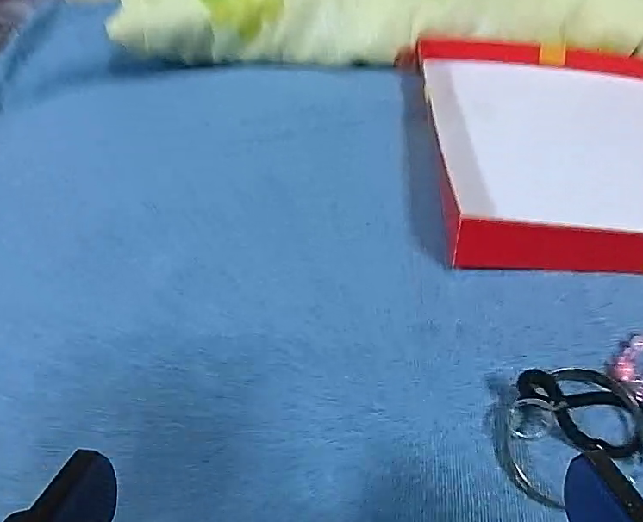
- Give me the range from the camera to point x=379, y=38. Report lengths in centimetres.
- Roughly 42.7 cm.
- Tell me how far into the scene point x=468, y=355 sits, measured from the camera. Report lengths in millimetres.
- Roughly 224 mm.
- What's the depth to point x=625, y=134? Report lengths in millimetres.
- Roughly 351 mm.
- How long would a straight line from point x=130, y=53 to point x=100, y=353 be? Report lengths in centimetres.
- Roughly 39.2 cm.
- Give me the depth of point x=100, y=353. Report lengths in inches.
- Roughly 9.4 in.
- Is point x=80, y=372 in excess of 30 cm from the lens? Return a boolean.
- False
